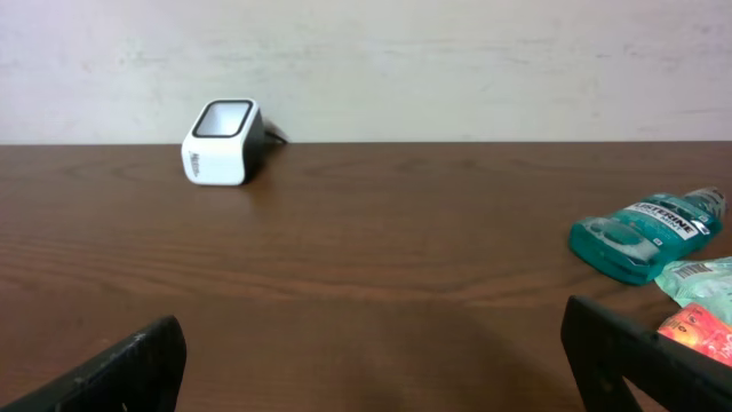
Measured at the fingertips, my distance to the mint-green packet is 0.347 metres.
